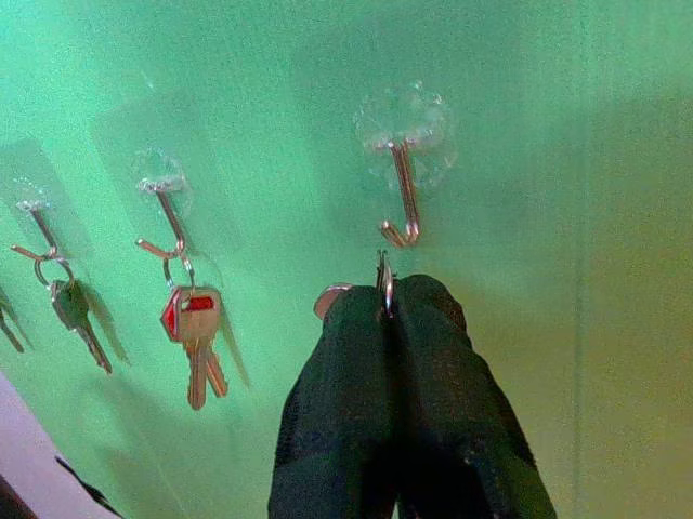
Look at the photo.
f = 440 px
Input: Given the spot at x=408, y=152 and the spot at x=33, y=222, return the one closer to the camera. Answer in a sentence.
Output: In this photo, of the spot at x=408, y=152 and the spot at x=33, y=222, the one closer to the camera is the spot at x=408, y=152.
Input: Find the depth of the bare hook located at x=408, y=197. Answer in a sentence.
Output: In this image, the depth of the bare hook located at x=408, y=197 is roughly 4.1 inches.
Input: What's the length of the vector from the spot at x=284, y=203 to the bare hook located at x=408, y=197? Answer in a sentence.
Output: The direct distance between the spot at x=284, y=203 and the bare hook located at x=408, y=197 works out to 1.5 inches.
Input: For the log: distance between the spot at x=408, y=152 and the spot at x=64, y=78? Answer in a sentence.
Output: The vector from the spot at x=408, y=152 to the spot at x=64, y=78 has a length of 4.5 inches.
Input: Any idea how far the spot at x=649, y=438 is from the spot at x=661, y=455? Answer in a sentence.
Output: The straight-line distance between the spot at x=649, y=438 and the spot at x=661, y=455 is 0.2 inches.
